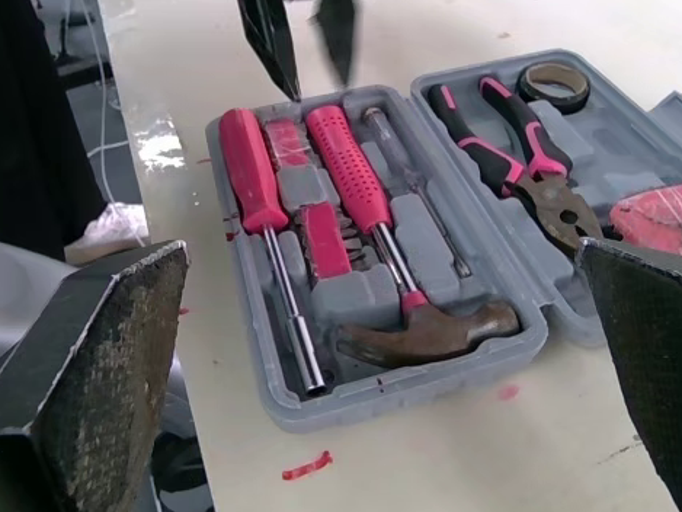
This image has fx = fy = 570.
Report the depth value at the spot at (514,272). (in meters) Digits only. 0.254
Judging from the image, how far is the spot at (95,297) from the spot at (530,282)? (in meters) Digits only. 0.217
Say how far the spot at (599,99) is from the spot at (423,201). (in meters) Digits only. 0.148
Tell me how far into the scene the spot at (423,201) sits, measured from the camera. (in meters) Digits only. 0.293
Answer this for the image: the spot at (95,297) closer to the camera than the spot at (599,99)? Write 1 for yes and 0 for no. 1
how far away is the spot at (530,282) from the camera in this shot
(in meters) Digits only. 0.254
Tell me by how much the spot at (515,291) is farther from the camera than the spot at (69,280). (in meters) Digits only. 0.175
What's the straight distance from the spot at (69,280) over to the spot at (515,291)? (in meters) Digits only. 0.207
